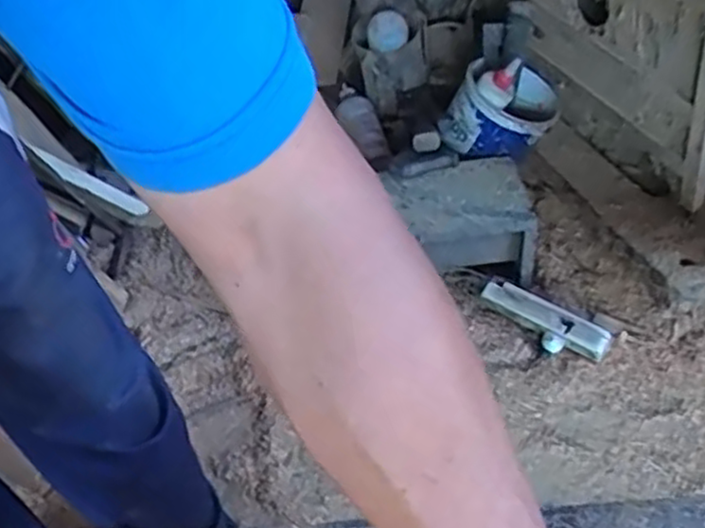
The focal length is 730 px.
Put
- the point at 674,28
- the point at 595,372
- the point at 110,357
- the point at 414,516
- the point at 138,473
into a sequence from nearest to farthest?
the point at 414,516, the point at 110,357, the point at 138,473, the point at 674,28, the point at 595,372

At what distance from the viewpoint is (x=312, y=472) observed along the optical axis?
1.08 meters

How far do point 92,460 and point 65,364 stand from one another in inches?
6.31

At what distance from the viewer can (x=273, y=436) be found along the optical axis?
115.1 cm

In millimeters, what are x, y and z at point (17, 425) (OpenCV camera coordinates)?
(-311, 150, 678)

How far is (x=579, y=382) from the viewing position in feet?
3.76

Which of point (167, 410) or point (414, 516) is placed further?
point (167, 410)

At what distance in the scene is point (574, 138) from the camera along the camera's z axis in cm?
147.8

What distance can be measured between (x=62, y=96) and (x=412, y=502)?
0.19 meters

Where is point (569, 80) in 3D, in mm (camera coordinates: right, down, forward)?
(425, -359, 1435)

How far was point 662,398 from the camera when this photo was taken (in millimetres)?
1101

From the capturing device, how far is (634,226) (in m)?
1.25

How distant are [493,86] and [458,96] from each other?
10.6 cm

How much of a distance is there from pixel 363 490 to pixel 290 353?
0.200 feet

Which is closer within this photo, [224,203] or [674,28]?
[224,203]

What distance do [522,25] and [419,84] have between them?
293 millimetres

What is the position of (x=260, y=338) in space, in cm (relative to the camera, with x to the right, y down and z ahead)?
(-3.4, 2.8, 27.2)

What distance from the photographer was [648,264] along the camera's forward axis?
1150 mm

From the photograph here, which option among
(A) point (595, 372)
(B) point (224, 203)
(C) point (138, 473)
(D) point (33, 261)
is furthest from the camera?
(A) point (595, 372)

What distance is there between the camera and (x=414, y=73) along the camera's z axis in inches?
68.12

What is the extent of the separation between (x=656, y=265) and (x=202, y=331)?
0.77 metres

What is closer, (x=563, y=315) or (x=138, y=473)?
(x=138, y=473)

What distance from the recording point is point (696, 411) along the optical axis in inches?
42.20
